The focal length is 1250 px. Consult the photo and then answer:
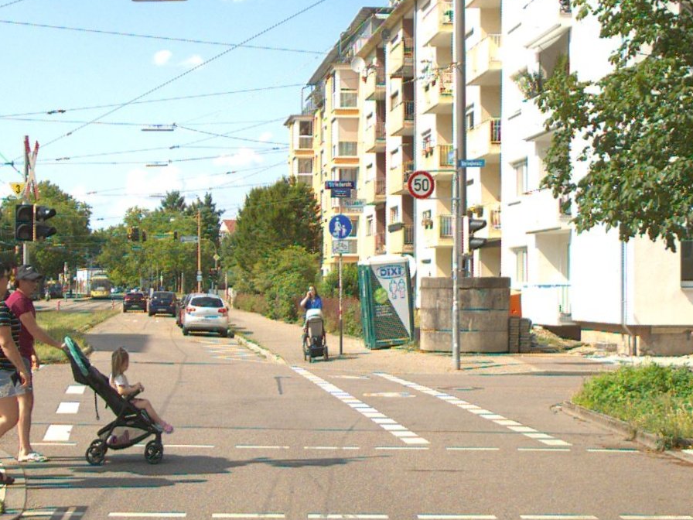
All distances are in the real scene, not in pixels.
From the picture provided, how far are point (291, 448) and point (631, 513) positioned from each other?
14.3ft

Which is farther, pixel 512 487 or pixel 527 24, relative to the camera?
pixel 527 24

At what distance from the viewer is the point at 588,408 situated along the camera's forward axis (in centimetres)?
1588

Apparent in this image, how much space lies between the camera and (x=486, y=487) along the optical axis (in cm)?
960

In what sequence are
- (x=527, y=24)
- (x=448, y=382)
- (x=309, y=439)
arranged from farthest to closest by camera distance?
(x=527, y=24) > (x=448, y=382) > (x=309, y=439)

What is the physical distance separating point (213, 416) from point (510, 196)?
29.0 meters

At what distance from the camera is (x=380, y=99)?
69381 mm

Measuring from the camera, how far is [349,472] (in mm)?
10334

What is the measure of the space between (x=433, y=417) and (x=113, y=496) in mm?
7093

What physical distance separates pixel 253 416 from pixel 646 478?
20.1ft

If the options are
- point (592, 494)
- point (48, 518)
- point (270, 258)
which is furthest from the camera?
point (270, 258)

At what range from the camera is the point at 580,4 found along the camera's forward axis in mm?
16684

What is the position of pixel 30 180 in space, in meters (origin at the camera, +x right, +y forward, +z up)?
(-6.72, 26.26, 1.60)

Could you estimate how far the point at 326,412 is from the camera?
1582 cm

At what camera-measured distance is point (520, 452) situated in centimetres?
1198

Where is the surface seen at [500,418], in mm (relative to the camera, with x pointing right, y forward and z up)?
(1876, 15340, -1842)

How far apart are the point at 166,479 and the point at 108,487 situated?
65 centimetres

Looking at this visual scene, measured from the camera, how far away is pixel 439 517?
8.34 meters

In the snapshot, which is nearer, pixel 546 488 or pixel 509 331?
pixel 546 488

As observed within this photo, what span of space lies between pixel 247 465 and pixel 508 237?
32.9m

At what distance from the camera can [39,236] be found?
2632 centimetres

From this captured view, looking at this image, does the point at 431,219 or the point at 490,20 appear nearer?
the point at 490,20

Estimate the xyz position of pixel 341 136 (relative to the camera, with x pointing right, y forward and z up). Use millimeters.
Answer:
(-343, 75590, 7074)
